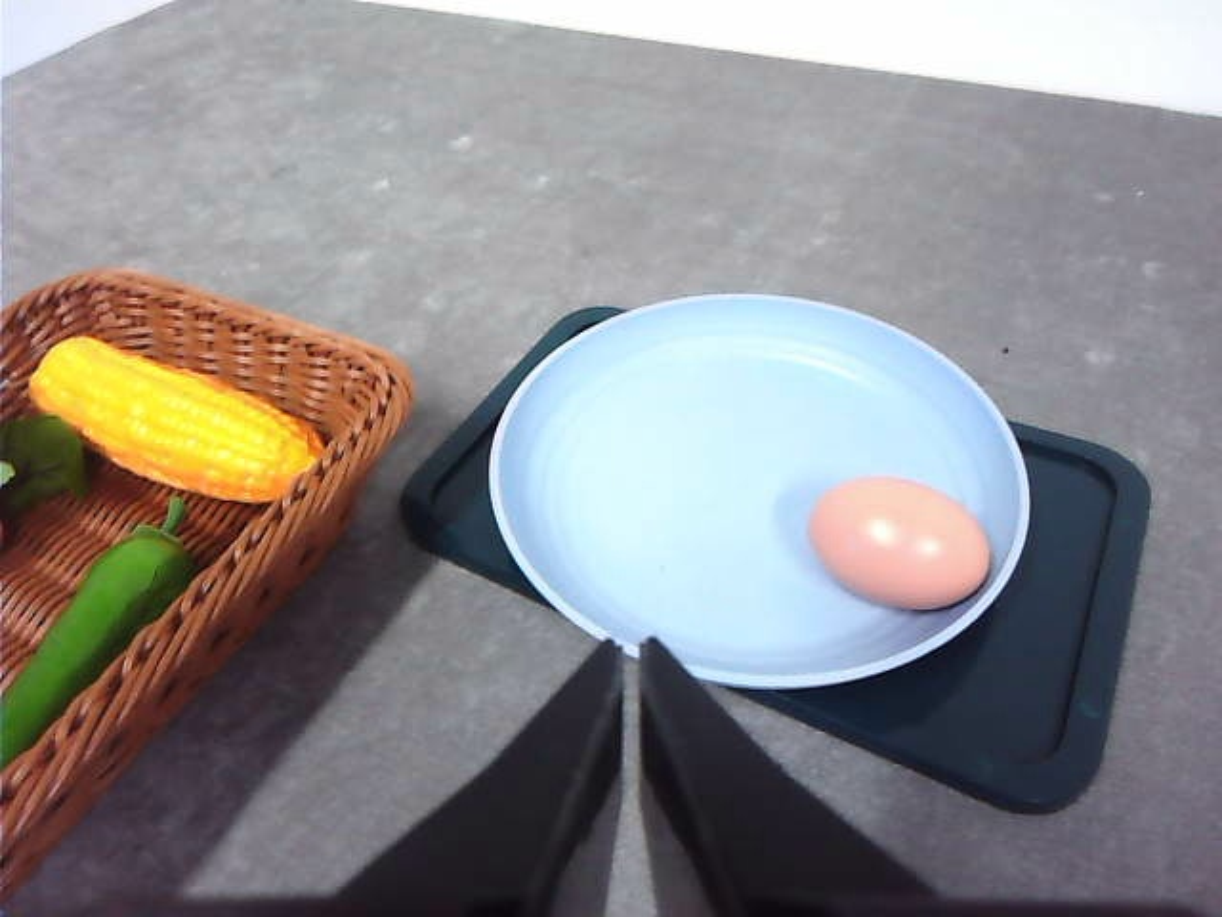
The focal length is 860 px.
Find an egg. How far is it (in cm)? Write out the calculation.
Pixel: (898, 541)
Endpoints: (808, 522), (992, 563)
Size in pixels = √((992 - 808)² + (563 - 522)²) = 189 px
Actual size ≈ 6.0 cm
Distance = focal length · actual size / size in pixels = 860 · 6.0 / 189 = 27.3 cm
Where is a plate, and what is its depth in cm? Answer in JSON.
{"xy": [669, 476], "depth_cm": 35.0}
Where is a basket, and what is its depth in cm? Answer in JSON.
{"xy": [287, 516], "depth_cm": 28.0}
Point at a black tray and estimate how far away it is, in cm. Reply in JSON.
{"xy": [1072, 669], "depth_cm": 28.9}
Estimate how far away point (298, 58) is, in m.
0.699
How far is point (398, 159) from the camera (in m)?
0.571
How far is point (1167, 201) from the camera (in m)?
0.489
